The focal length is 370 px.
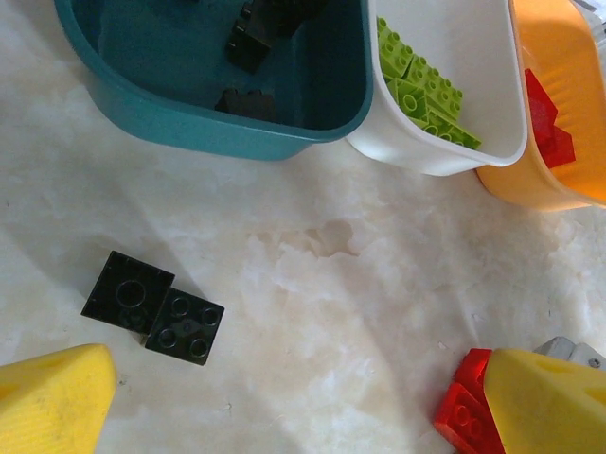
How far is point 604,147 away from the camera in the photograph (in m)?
0.390

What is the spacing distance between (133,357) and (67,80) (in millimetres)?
155

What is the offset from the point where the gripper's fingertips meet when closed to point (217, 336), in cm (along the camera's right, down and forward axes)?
(-4.6, 2.7, 12.0)

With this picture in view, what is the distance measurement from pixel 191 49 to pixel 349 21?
105 millimetres

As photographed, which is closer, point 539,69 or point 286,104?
point 286,104

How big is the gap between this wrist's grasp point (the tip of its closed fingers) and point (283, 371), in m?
0.145

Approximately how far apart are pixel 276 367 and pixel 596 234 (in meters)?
0.460

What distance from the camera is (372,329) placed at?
0.267 meters

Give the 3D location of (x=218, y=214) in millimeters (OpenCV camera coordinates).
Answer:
(-48, -10, 230)

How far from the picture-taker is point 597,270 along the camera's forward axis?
44.4cm

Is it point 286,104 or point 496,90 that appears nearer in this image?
point 286,104

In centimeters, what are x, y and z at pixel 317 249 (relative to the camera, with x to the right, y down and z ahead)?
(1.5, 1.3, 25.9)

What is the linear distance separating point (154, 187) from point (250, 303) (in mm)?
88

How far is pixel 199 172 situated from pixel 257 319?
97 mm

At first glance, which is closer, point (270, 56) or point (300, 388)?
point (300, 388)

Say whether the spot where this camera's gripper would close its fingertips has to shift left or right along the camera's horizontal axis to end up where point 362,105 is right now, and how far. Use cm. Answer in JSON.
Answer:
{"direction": "right", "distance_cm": 3.7}

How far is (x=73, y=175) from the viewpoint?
196 millimetres

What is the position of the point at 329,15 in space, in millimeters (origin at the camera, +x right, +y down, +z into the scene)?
(23, -151, 260)

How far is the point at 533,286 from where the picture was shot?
0.374 m

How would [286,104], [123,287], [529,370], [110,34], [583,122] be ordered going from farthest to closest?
[583,122] > [286,104] > [110,34] > [123,287] > [529,370]

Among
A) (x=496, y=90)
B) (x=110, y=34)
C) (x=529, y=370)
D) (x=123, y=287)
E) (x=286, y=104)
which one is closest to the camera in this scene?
(x=529, y=370)

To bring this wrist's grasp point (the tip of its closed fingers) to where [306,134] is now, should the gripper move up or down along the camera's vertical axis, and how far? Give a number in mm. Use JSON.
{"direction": "up", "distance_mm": 83}

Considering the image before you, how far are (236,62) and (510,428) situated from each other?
0.249 m

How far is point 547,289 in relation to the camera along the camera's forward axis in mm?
384

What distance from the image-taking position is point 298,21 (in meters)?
0.265

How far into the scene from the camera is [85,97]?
0.678 ft

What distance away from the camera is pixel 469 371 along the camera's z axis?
0.934ft
